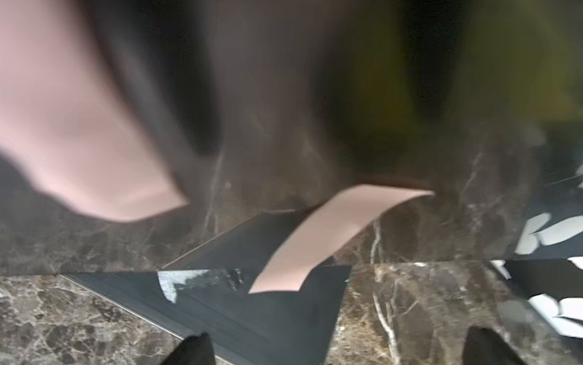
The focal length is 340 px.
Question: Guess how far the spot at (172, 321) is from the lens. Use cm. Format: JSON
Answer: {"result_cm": 31}

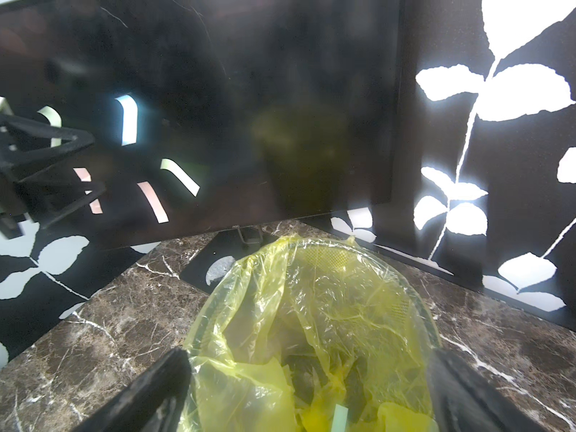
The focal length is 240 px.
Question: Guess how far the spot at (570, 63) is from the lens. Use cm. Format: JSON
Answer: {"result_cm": 28}

